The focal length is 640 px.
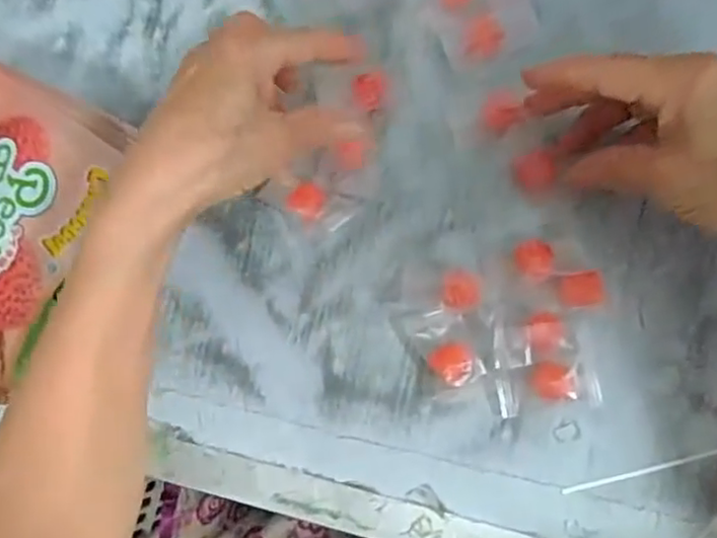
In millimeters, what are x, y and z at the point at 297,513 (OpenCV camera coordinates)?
(-34, 138, 355)

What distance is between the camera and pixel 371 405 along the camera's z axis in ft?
1.174

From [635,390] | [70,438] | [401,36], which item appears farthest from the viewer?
[401,36]

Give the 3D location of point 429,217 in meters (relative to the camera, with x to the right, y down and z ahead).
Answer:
(0.041, -0.029, 0.373)

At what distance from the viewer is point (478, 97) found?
0.374 m

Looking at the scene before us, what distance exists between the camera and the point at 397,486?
13.78 inches

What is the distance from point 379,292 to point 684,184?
16.1 centimetres

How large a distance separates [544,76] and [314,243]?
15.1 centimetres

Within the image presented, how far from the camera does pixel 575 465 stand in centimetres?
34.2

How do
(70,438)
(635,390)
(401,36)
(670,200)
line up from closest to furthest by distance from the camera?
(70,438)
(670,200)
(635,390)
(401,36)

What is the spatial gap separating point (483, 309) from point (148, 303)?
0.174 m

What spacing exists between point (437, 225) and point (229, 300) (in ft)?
0.422

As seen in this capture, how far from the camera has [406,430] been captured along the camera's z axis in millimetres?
354

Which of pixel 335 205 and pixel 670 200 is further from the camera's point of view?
pixel 335 205

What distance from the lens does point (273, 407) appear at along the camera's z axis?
1.196ft

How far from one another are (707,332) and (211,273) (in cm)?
27.8

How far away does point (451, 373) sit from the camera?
1.121ft

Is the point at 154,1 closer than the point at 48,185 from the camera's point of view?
No

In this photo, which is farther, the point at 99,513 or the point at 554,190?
the point at 554,190

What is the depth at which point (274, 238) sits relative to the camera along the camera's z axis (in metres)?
0.380

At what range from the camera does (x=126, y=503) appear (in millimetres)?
289

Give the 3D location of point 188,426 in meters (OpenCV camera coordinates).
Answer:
(-0.099, 0.091, 0.367)

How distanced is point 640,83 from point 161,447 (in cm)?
31.3
